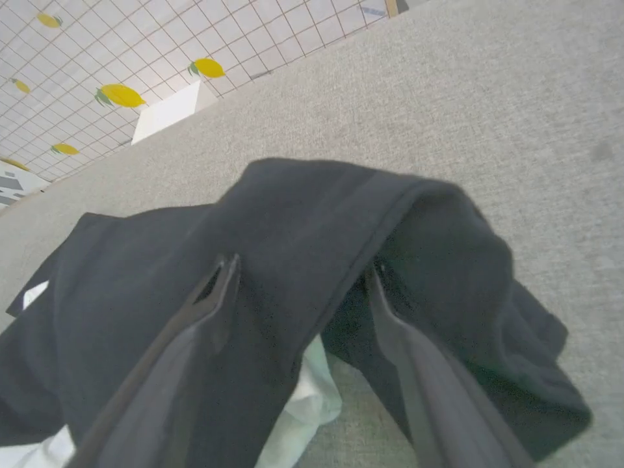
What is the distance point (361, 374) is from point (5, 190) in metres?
1.606

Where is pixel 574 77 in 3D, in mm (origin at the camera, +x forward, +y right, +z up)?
(149, 120, 72)

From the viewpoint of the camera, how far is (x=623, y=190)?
0.120 metres

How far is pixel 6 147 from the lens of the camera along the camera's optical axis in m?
0.947

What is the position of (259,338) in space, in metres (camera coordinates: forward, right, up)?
(0.109, -0.018, -0.036)

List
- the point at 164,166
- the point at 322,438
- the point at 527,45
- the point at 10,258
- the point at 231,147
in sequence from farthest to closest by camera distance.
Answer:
the point at 10,258 > the point at 164,166 > the point at 231,147 > the point at 527,45 > the point at 322,438

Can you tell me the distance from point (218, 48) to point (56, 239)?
0.606 m

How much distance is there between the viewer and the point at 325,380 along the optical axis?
4.63 inches

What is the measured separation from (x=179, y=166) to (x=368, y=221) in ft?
0.699

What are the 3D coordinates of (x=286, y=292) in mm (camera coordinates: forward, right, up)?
(108, -9, -20)

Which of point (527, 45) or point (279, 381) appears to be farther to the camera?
point (527, 45)

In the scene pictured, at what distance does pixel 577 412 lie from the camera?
0.298 ft

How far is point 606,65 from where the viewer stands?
146mm

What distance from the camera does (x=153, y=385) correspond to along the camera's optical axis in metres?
0.062

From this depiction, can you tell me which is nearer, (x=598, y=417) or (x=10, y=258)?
(x=598, y=417)

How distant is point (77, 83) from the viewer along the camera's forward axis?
77.1cm

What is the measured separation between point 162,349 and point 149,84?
3.013ft

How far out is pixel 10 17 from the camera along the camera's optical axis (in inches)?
24.09

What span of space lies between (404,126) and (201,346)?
0.503 ft

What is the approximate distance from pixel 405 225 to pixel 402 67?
144 millimetres

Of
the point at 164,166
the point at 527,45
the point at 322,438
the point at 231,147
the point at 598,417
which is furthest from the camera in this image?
the point at 164,166

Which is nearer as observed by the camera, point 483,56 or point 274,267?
point 274,267

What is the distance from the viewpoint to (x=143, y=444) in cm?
5.4
